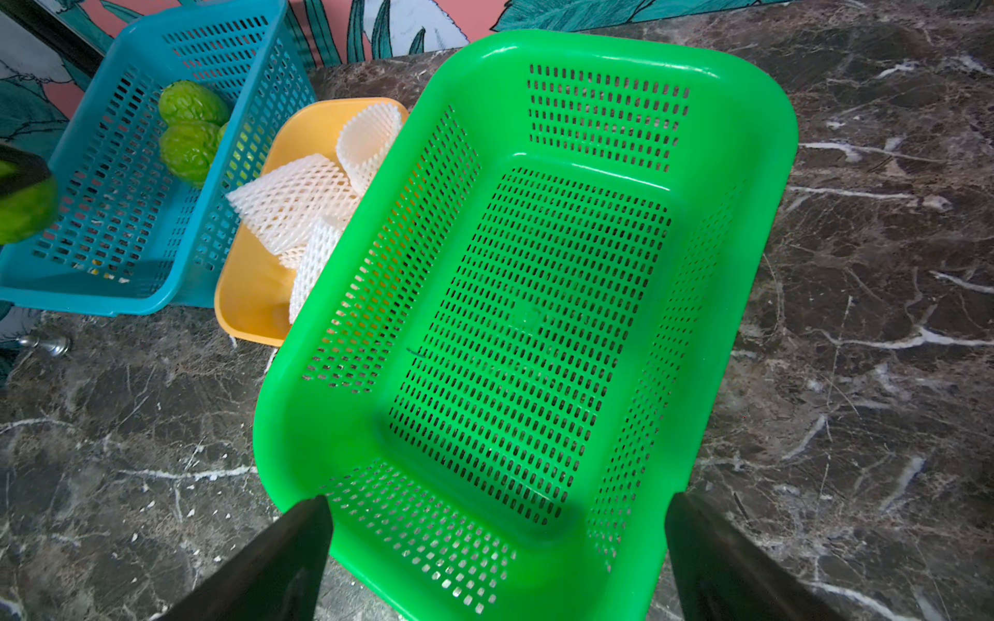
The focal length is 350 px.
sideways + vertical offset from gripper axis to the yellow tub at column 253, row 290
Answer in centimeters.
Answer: In the gripper's frame, pointing the fingers straight at the yellow tub at column 253, row 290 calls for a shift of 24.7 centimetres left and 4.7 centimetres down.
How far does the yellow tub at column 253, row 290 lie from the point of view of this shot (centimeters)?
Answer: The estimated depth of the yellow tub from the camera is 35.7 centimetres.
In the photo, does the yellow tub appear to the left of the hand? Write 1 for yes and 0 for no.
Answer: 1
